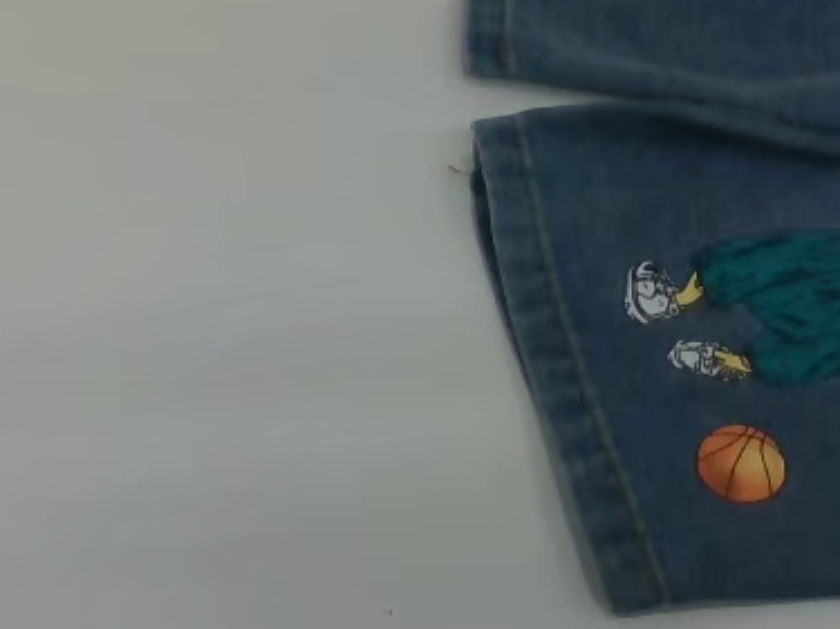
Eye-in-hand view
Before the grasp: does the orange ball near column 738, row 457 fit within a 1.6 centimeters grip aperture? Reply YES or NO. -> NO
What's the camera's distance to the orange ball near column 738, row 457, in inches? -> Looking through the camera, the orange ball near column 738, row 457 is about 16.5 inches away.
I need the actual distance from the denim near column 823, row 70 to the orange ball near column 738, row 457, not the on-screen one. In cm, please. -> The orange ball near column 738, row 457 lies at a distance from the denim near column 823, row 70 of about 15.9 centimeters.
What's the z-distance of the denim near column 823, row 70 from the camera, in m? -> The distance between the lens and the denim near column 823, row 70 is 0.486 meters.
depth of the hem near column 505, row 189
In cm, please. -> From the lens, the hem near column 505, row 189 is about 47.2 centimeters away.
